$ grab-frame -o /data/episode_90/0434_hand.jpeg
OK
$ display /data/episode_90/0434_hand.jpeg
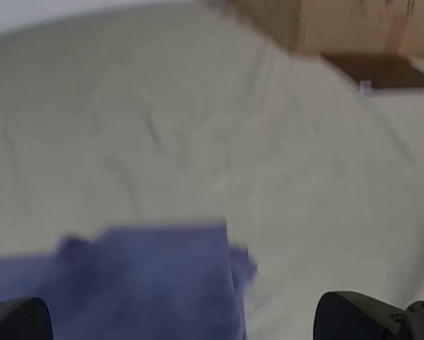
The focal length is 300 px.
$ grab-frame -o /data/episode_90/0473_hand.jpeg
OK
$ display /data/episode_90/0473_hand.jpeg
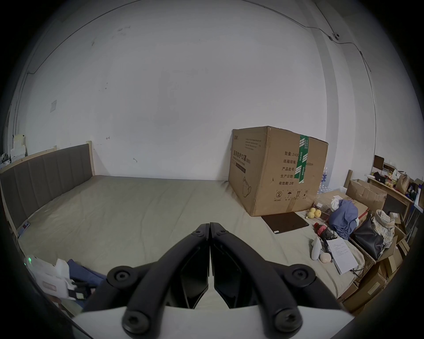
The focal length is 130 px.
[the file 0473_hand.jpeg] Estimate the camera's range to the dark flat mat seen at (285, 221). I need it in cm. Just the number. 60.6
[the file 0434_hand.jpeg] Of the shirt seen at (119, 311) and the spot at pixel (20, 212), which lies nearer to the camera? shirt seen at (119, 311)
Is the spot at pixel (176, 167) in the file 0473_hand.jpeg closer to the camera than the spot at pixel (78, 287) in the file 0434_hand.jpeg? Nope
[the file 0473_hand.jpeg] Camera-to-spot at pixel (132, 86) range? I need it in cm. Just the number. 86.7
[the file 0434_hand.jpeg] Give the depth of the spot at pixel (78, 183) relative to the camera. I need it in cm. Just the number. 32.7
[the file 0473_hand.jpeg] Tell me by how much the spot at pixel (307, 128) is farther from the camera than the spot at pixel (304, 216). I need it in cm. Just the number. 56.7
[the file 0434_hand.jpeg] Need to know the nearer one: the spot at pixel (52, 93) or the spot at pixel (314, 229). spot at pixel (314, 229)
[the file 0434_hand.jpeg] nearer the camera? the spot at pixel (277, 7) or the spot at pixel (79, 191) spot at pixel (79, 191)
